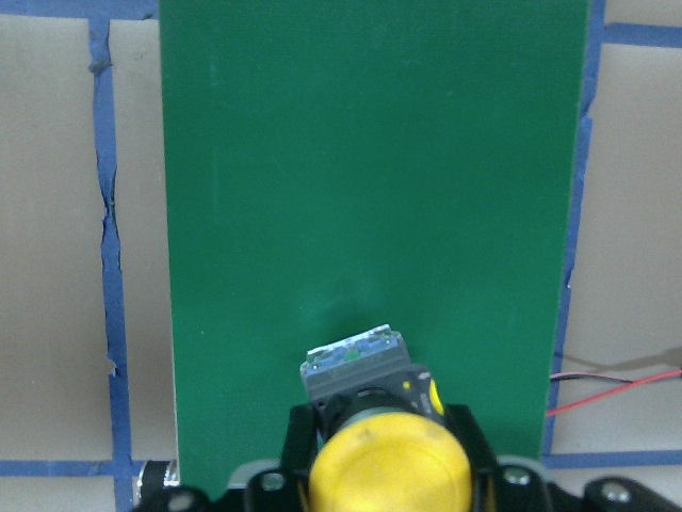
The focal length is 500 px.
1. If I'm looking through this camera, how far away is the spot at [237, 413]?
It's about 196 mm away.
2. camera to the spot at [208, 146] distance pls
It's 176 mm away.
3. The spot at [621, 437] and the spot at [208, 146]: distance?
Best guess: 278 mm.
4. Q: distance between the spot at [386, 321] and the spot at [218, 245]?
I'd say 70 mm.
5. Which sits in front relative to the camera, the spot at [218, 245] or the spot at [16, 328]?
Pretty sure it's the spot at [218, 245].
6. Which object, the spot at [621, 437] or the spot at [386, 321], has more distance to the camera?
The spot at [621, 437] is further away.
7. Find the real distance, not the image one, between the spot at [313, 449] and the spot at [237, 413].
Around 71 mm, point to point.
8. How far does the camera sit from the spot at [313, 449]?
Somewhere near 135 mm.
